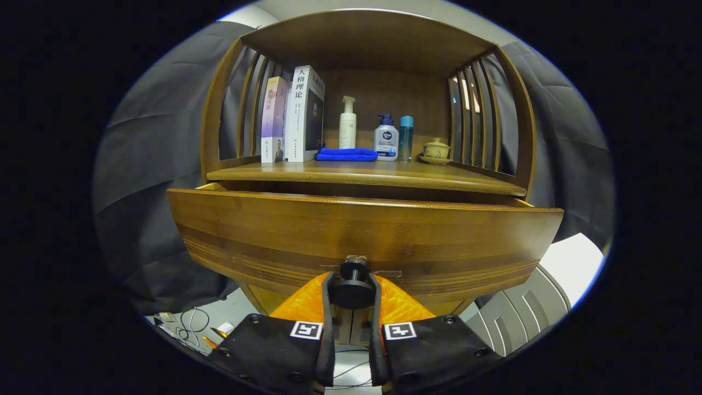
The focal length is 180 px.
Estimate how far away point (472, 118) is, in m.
0.325
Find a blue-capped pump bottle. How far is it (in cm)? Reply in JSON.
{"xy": [386, 138], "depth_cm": 39.6}
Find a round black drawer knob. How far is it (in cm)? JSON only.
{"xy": [351, 290], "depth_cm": 11.4}
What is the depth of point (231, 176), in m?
0.220
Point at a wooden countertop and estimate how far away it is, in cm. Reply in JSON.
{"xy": [373, 173], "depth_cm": 22.3}
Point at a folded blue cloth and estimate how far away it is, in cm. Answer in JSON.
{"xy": [347, 154], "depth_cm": 37.3}
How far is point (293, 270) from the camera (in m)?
0.171
